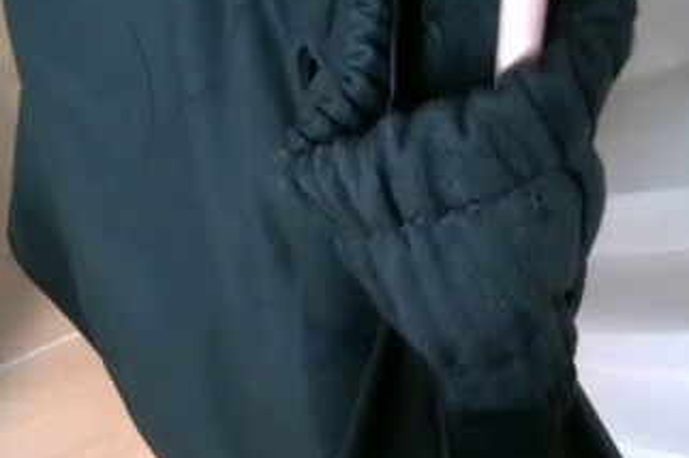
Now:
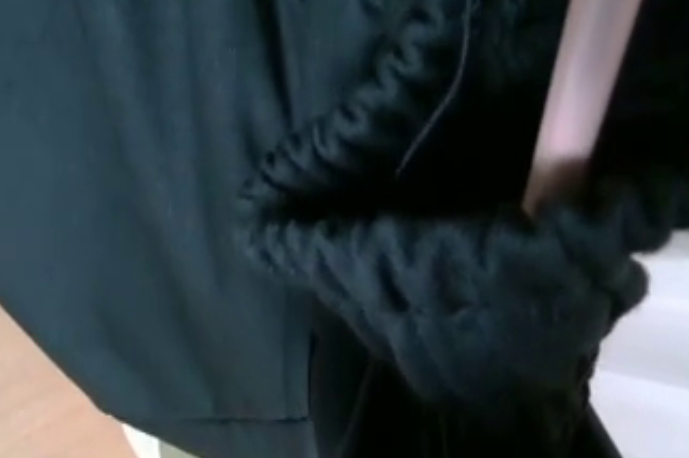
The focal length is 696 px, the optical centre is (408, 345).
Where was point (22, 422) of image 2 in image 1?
out of view
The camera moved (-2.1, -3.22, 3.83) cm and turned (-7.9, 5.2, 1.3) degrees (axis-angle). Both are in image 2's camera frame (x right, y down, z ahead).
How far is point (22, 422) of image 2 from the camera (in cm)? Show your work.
Match in image 1: out of view, so can't triangulate
Depth by eye ≈ 96.6 cm
